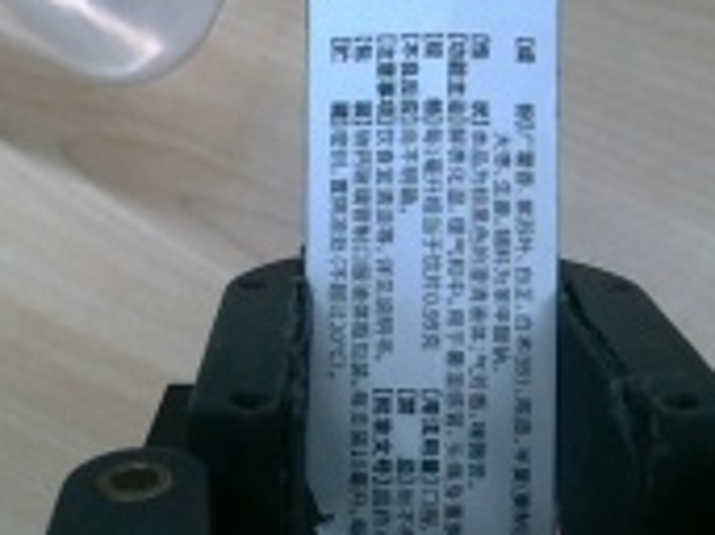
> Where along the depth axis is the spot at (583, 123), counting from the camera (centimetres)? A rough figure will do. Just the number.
26
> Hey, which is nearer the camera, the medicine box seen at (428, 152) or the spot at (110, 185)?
medicine box seen at (428, 152)
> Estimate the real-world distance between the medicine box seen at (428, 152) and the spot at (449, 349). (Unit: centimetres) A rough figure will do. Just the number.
2
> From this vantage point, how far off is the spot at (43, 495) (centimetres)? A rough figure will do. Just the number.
25
